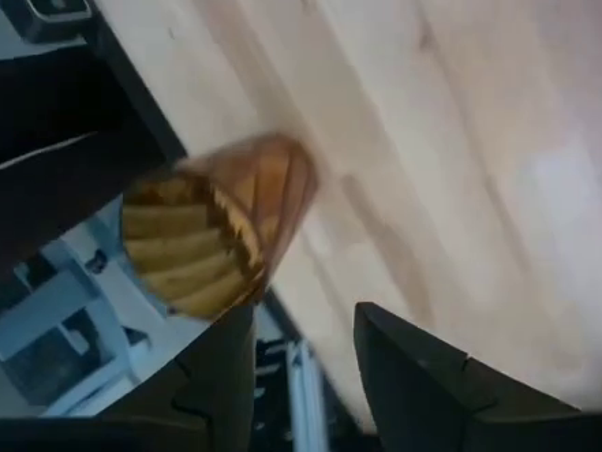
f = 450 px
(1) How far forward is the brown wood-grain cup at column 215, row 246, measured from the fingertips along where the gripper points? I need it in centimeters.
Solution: 15.5 centimeters
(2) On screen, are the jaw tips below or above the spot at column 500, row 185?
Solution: Below
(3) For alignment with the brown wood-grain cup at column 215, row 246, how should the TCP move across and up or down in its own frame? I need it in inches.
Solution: Left by 1.8 inches, down by 1.5 inches
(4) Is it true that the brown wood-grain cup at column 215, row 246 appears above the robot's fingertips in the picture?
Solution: Yes
